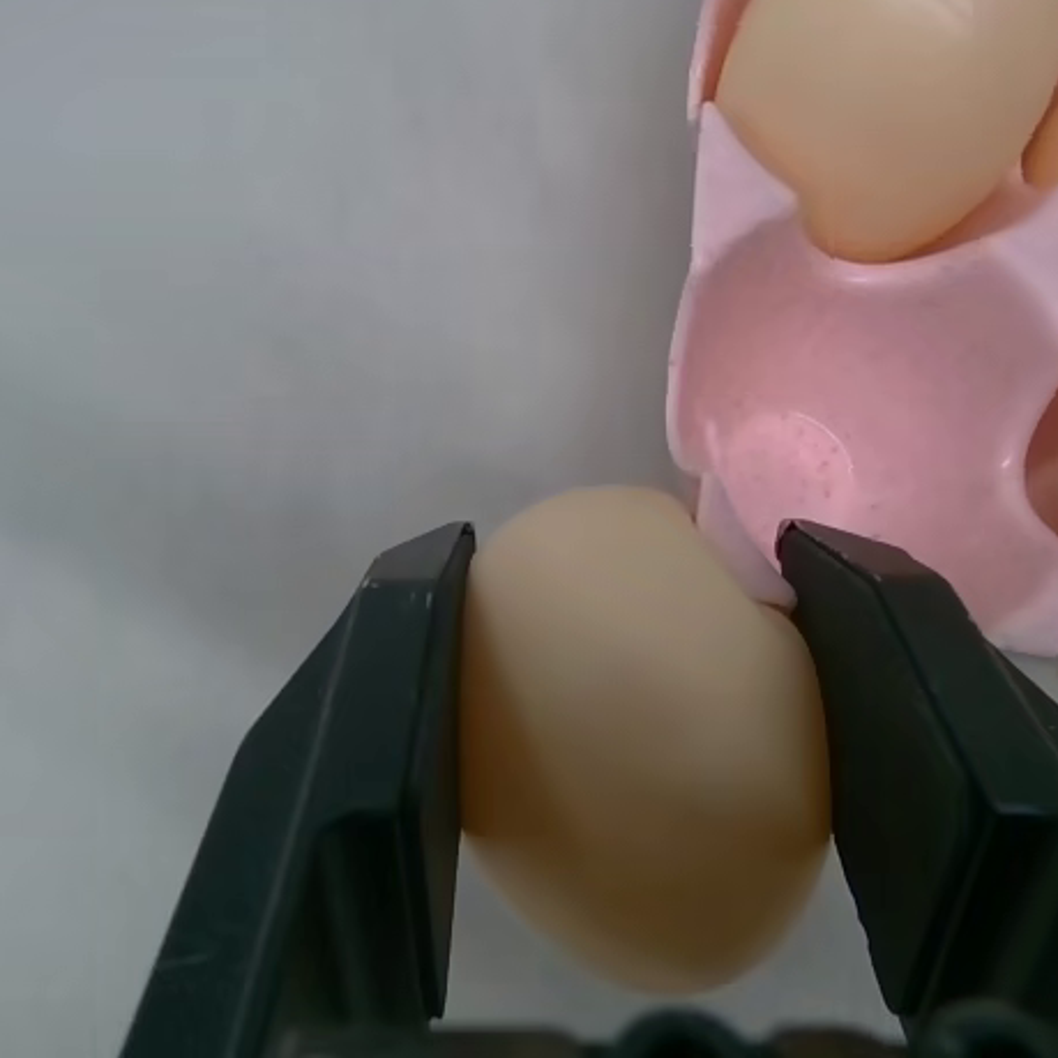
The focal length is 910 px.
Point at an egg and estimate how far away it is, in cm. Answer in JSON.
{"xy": [644, 736], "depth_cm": 7.8}
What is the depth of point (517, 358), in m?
0.14
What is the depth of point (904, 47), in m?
0.10
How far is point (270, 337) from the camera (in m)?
0.14
